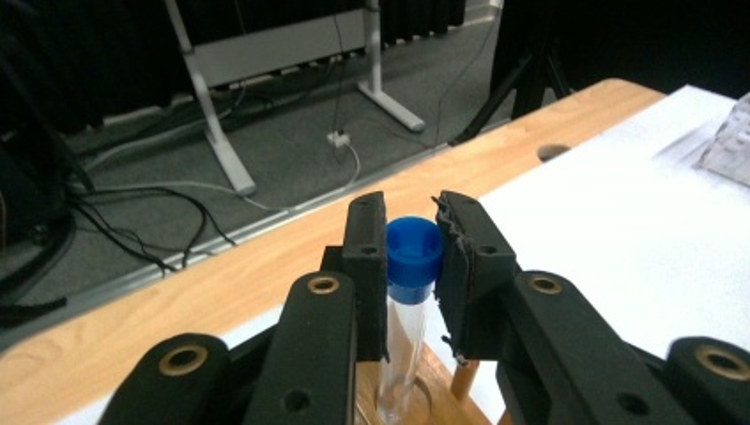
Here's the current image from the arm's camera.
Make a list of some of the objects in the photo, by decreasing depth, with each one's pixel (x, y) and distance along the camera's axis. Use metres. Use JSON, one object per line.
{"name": "grey metal table leg", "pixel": [372, 87], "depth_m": 1.789}
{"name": "white power plug", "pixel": [338, 139], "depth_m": 1.567}
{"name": "black tripod", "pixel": [526, 61], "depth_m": 1.418}
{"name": "grey metal table leg", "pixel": [236, 172], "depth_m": 1.411}
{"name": "black cable", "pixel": [207, 216], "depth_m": 1.292}
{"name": "white paper sheet", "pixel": [657, 243], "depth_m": 0.318}

